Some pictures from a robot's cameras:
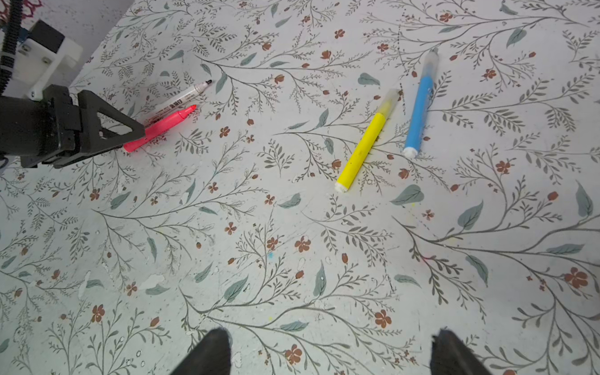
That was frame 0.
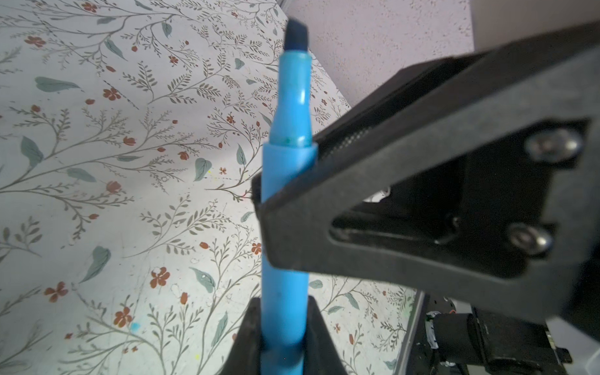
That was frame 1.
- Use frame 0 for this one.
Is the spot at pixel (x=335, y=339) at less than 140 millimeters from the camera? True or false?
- false
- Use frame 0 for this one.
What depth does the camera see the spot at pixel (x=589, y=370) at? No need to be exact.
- I'd estimate 206 millimeters.
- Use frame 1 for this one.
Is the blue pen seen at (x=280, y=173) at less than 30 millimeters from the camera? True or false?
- false
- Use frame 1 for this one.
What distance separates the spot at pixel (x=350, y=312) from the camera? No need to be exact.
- Roughly 312 millimeters from the viewpoint.
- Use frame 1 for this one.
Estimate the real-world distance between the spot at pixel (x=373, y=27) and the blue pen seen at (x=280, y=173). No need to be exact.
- Somewhere around 637 millimeters.
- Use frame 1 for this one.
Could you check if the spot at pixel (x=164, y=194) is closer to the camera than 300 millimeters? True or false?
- true
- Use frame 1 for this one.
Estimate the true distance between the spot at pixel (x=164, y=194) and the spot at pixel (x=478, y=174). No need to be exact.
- My estimate is 256 millimeters.
